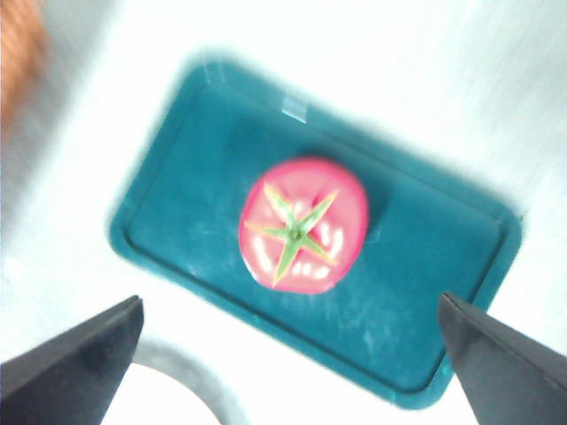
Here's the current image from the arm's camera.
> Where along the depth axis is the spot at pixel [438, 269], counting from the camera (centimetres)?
About 27.7cm.
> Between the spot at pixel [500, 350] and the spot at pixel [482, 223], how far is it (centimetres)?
About 20.5cm.
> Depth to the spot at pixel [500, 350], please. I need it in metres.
About 0.090m.
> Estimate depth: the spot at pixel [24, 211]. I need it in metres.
About 0.288m.
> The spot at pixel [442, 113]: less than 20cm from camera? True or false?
False.
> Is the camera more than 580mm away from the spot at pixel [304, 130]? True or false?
False.
